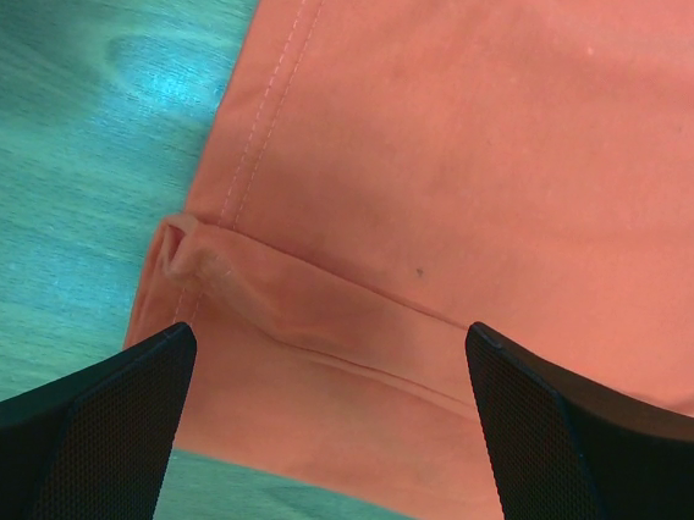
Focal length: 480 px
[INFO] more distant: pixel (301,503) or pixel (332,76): pixel (301,503)
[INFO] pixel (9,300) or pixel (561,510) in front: pixel (561,510)
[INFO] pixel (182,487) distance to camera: 0.189 m
